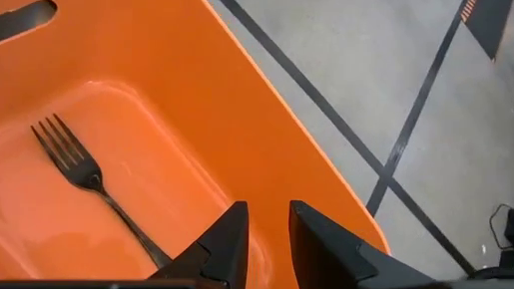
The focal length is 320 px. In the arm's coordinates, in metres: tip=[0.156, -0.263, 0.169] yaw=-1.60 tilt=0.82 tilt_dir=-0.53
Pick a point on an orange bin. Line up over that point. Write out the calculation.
Orange bin: pixel (134, 65)
Going straight down, the gripper lands at: (153, 246)
Offset right in the picture ~ -0.036 m
Offset up in the picture ~ 0.133 m
Picture right, in the arm's axes = (cos(yaw), sin(yaw)) = (cos(-1.60), sin(-1.60)) = (-0.029, -1.000)
Picture up, in the arm's axes = (-sin(yaw), cos(yaw)) = (1.000, -0.029)
Move = offset right * picture right + offset up * picture up = -0.036 * (-0.029, -1.000) + 0.133 * (1.000, -0.029) = (0.134, 0.032) m
Target = tip + move = (0.156, -0.263) + (0.134, 0.032) = (0.290, -0.231) m
Length of the move = sqrt(0.134**2 + 0.032**2) = 0.138 m
Lined up to begin with (within 0.02 m)? 0.138 >= 0.02, so no
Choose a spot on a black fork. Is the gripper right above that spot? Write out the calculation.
Black fork: pixel (74, 160)
Going straight down, the gripper lands at: (153, 246)
Offset right in the picture ~ -0.067 m
Offset up in the picture ~ 0.061 m
Picture right, in the arm's axes = (cos(yaw), sin(yaw)) = (cos(-1.60), sin(-1.60)) = (-0.029, -1.000)
Picture up, in the arm's axes = (-sin(yaw), cos(yaw)) = (1.000, -0.029)
Move = offset right * picture right + offset up * picture up = -0.067 * (-0.029, -1.000) + 0.061 * (1.000, -0.029) = (0.063, 0.065) m
Target = tip + move = (0.156, -0.263) + (0.063, 0.065) = (0.219, -0.198) m
Length of the move = sqrt(0.063**2 + 0.065**2) = 0.091 m
Lined up (within 0.02 m)? 0.091 >= 0.02, so no
